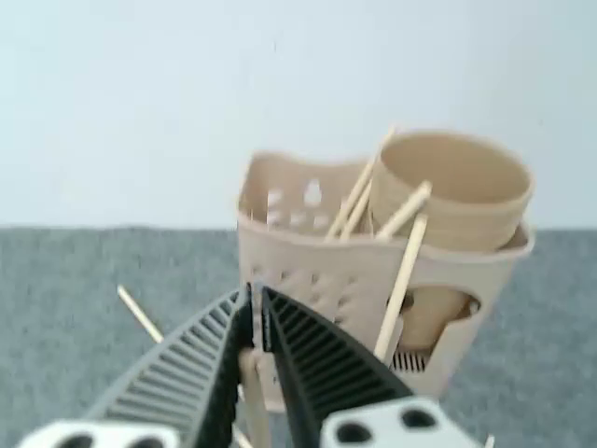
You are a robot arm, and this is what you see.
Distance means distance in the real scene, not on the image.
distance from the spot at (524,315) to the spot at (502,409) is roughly 7.7 cm
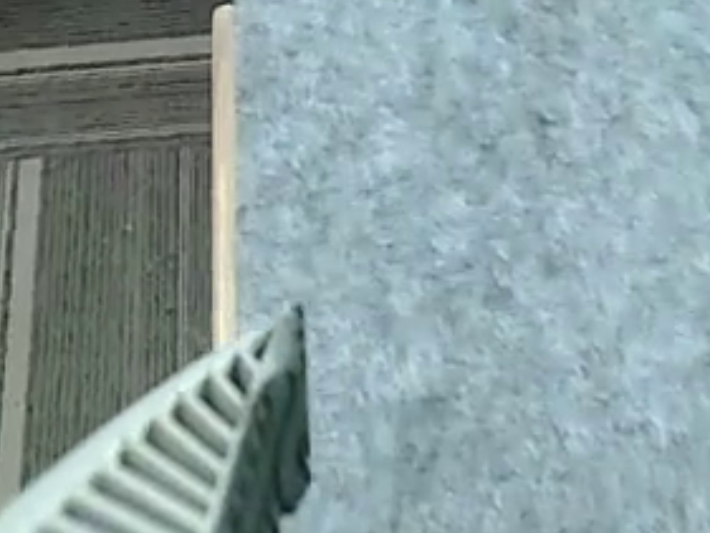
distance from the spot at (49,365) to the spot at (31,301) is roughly 6.5 cm
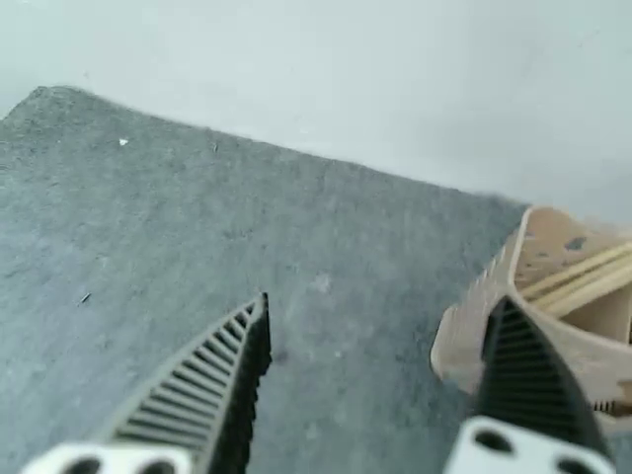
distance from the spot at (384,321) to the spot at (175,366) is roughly 28.6 cm
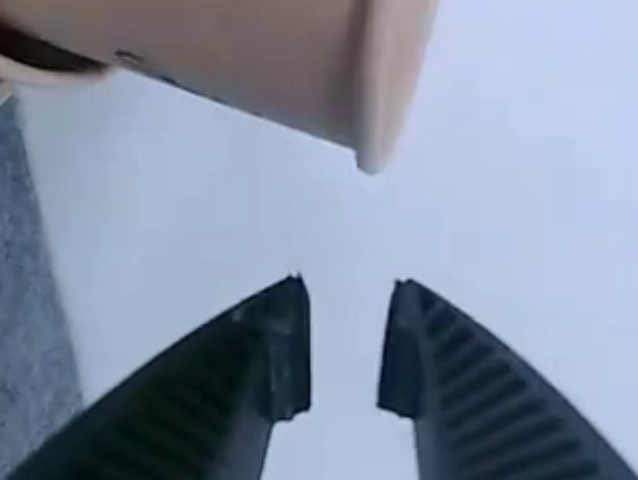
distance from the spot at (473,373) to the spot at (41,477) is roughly 5.2 cm
